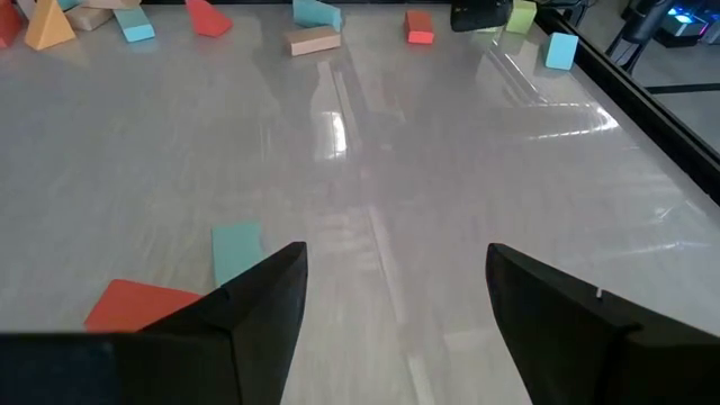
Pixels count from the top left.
Are my fingertips within 30 inches of the tan block at 311,39?
[1] Yes [2] No
1

Describe the move, relative to the hand, that would put the fingertips at the red block at 133,304.
[1] 5.5 inches right, 2.9 inches up, 3.1 inches forward [2] 5.5 inches right, 2.9 inches down, 3.1 inches forward [3] 5.5 inches left, 2.9 inches down, 3.1 inches forward [4] 5.5 inches left, 2.9 inches up, 3.1 inches forward
3

How far forward, along the gripper's axis, is the teal block at 239,253 from the tips of the jaws?
[1] 6.7 inches [2] 2.9 inches [3] 4.4 inches
3

